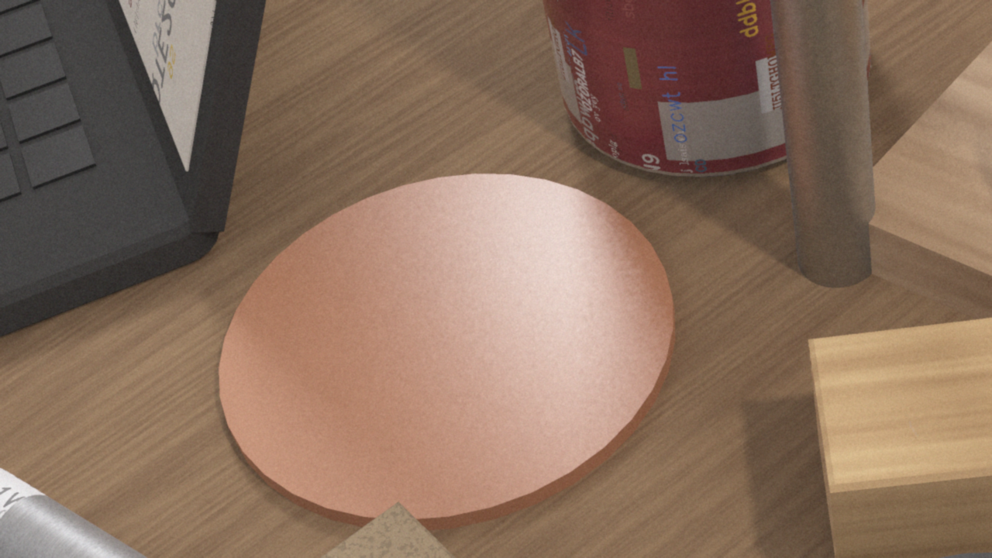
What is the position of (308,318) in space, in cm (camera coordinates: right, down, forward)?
(-4.2, 0.9, 44.4)

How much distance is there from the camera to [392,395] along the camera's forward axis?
1.389 ft

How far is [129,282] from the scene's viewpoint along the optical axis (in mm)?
465

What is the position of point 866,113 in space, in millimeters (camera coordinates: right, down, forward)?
(74, -33, 399)

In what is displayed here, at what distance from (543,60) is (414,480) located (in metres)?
0.14

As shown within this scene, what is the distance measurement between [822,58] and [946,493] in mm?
88

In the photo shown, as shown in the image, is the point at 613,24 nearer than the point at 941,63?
Yes

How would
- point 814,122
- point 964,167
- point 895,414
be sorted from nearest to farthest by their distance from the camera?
point 895,414 < point 814,122 < point 964,167

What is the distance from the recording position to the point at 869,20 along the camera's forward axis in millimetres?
486

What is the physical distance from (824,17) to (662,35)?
57 millimetres

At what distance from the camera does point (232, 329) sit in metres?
0.45

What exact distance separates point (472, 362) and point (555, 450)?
0.03 metres

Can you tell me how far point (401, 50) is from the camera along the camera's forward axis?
0.51 meters

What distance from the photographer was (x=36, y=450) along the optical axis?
437 mm

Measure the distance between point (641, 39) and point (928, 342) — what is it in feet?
0.33

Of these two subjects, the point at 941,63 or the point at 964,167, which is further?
the point at 941,63

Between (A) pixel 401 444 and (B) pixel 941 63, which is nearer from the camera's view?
(A) pixel 401 444

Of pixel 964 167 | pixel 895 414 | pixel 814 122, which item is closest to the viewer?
pixel 895 414

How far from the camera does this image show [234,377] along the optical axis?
0.44m

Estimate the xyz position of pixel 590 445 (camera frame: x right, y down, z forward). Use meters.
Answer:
(0.019, 0.034, 0.404)

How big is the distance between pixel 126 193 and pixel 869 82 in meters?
0.18

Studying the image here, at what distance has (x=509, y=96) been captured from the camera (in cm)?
49.1

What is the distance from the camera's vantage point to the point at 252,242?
47.1 cm
